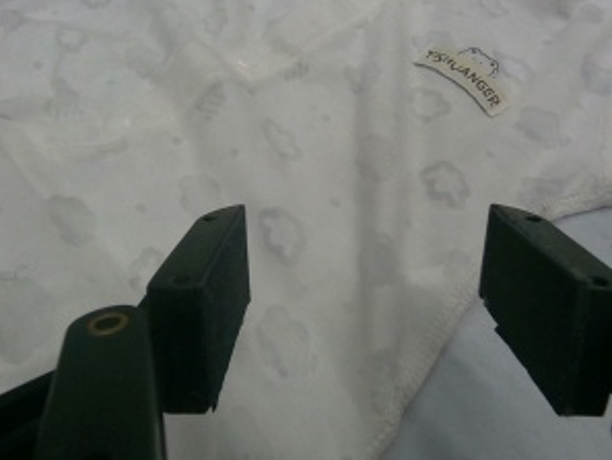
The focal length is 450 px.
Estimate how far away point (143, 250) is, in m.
0.141
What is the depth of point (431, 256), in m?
0.139
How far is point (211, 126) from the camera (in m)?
0.165
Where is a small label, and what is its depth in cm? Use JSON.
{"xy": [464, 79], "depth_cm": 17.5}
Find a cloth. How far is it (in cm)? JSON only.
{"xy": [301, 120], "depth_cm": 16.8}
